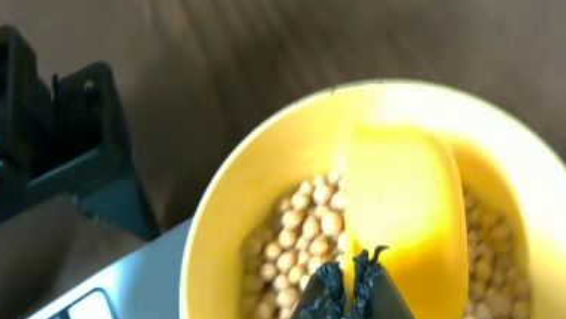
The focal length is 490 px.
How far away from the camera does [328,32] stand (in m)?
0.266

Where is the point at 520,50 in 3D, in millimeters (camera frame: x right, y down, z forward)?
(126, -58, 243)

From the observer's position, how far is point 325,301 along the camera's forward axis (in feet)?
0.259

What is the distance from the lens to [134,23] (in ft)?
0.948

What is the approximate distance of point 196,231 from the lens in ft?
0.496

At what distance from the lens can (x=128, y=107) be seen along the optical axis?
26.9 centimetres

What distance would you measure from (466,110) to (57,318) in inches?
7.17

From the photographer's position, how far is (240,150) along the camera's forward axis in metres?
0.155

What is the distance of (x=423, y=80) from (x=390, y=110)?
0.102 metres

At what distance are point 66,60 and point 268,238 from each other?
183 mm

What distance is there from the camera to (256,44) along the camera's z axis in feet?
0.888

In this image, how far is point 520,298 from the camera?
14.5cm

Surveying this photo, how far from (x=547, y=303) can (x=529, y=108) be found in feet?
0.412

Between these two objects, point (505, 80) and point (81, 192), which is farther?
point (505, 80)

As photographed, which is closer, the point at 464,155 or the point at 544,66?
the point at 464,155

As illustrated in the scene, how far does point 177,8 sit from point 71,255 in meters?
0.146

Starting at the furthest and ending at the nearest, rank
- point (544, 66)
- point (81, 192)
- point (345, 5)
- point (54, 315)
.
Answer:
point (345, 5), point (544, 66), point (54, 315), point (81, 192)

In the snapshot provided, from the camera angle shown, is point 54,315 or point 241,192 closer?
point 241,192

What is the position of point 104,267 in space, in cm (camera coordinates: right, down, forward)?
(-8.2, 5.0, 23.7)

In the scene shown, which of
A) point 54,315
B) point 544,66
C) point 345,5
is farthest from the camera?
point 345,5

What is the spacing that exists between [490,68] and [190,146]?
0.526 ft

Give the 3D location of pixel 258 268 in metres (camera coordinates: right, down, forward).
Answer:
(-0.008, 0.037, 0.171)

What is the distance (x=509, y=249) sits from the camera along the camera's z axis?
0.492ft
